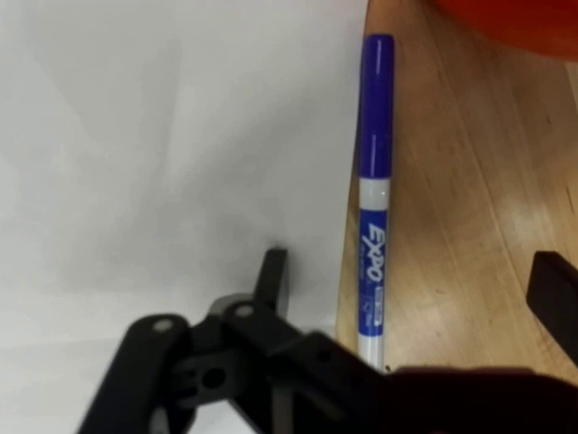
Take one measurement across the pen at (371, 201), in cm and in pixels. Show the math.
Physical size ~ 1.0 cm
Edge pixels: (359, 201), (388, 202)
Size in the image = sqrt((388 - 359)**2 + (202 - 201)**2) = 29 px
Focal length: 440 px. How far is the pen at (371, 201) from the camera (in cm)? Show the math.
Depth = focal length * physical size / size in the image = 440 * 1.0 / 29 = 15.2 cm
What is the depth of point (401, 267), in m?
0.18
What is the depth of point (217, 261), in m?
0.15
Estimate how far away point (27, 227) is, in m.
0.13
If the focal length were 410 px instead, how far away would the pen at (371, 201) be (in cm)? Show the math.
Depth = focal length * physical size / size in the image = 410 * 1.0 / 29 = 14.1 cm
